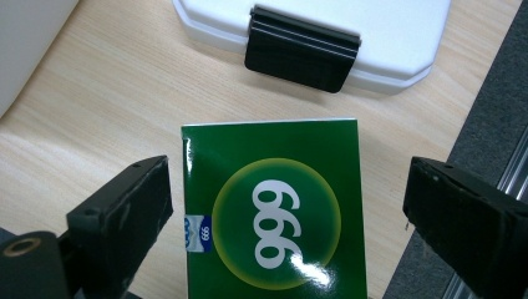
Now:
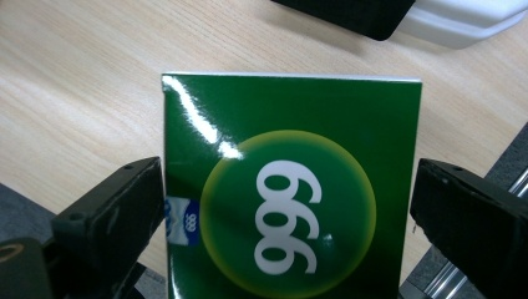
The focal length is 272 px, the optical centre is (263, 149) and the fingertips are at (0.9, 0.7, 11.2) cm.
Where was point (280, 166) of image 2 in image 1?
[268, 184]
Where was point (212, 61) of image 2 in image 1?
[206, 116]
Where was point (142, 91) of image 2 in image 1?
[149, 144]
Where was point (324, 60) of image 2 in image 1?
[294, 109]
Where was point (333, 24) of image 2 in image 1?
[298, 83]
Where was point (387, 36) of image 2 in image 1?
[339, 89]
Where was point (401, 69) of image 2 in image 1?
[354, 112]
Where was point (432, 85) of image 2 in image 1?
[379, 122]
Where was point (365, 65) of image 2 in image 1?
[326, 111]
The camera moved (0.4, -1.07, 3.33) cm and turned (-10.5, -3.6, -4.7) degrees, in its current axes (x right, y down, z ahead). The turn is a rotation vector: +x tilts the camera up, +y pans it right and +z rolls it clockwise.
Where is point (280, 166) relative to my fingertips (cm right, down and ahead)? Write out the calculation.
Same point in image 1: (268, 184)
Lens distortion: small
With the camera's turn undone = (268, 184) rotated by (10.5, 3.6, 4.7) degrees = (284, 135)
Shift in y = 135 − 166 = -31 px
Pixels from centre = 135 − 149 = -14 px
Depth = (focal length × move down − pixels from centre × move ahead) ÷ shift = (272 × (-1.07) − (-14) × 3.33) ÷ (-31) = (-291.04 − (-46.62)) ÷ (-31) = -244.42 ÷ (-31) = 7.9 cm
Right of the camera = (x − centre x) × depth ÷ focal length = (280 − 263) × 7.9 ÷ 272 = 0.5 cm
Down from the camera = (y − centre y) × depth ÷ focal length = (166 − 149) × 7.9 ÷ 272 = 0.5 cm
Offset = (right, down, depth) − fingertips = (0.5, 0.5, 7.9) − (0.9, 0.7, 11.2) = (-0.4, -0.2, -3.3) cm
Would closing now pinch that exact spot? maybe
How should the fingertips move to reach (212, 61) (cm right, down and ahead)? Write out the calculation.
Same point in image 1: (206, 116)
Lens distortion: small
With the camera's turn undone = (206, 116) rotated by (10.5, 3.6, 4.7) degrees = (227, 60)
Shift in x = 227 − 212 = 15 px
Pixels from centre = 227 − 263 = -36 px
Depth = (focal length × move right − pixels from centre × move ahead) ÷ shift = (272 × 0.4 − (-36) × 3.33) ÷ 15 = (108.8 − (-119.88)) ÷ 15 = 228.68 ÷ 15 = 15.2 cm
Right of the camera = (x − centre x) × depth ÷ focal length = (212 − 263) × 15.2 ÷ 272 = -2.8 cm
Down from the camera = (y − centre y) × depth ÷ focal length = (61 − 149) × 15.2 ÷ 272 = -4.9 cm
Offset = (right, down, depth) − fingertips = (-2.8, -4.9, 15.2) − (0.9, 0.7, 11.2) = (-3.7, -5.6, 4.0) cm
Would closing now pinch that exact spot? no
